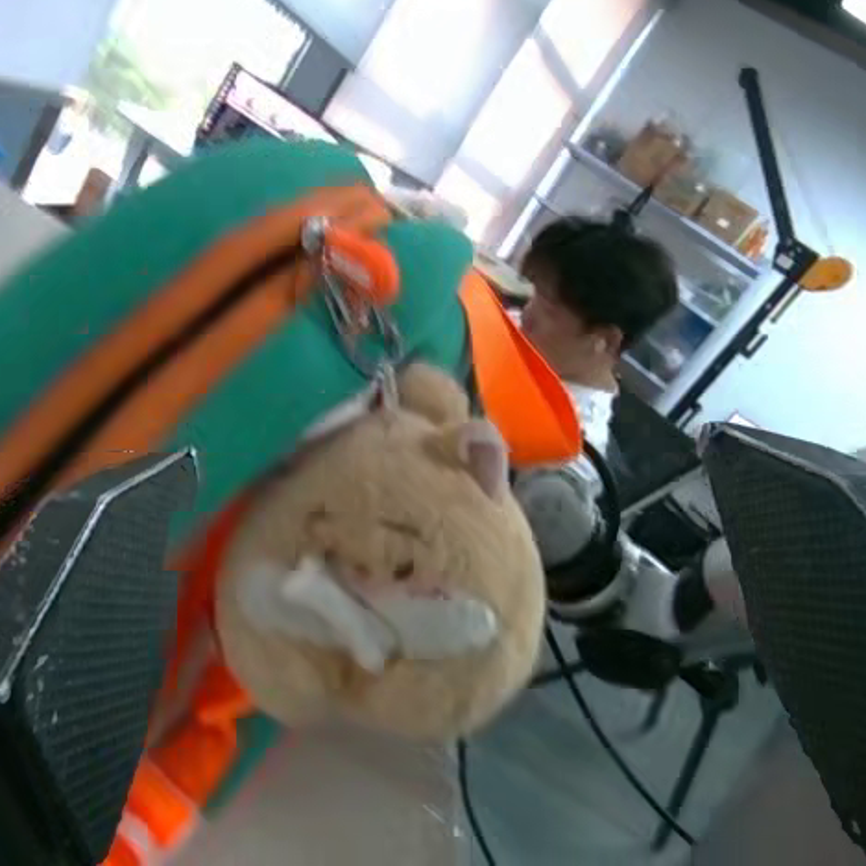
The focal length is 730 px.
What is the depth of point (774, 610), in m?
0.08
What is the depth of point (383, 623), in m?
0.18
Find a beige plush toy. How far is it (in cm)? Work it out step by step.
Pixel: (381, 593)
Edge pixels: (251, 697), (510, 495)
Apparent size = sqrt((510 - 251)^2 + (697 - 495)^2) = 328 px
True size ≈ 8.6 cm
Distance from the camera = focal length * true size / apparent size = 730 * 8.6 / 328 = 19.1 cm
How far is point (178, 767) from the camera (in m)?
0.24
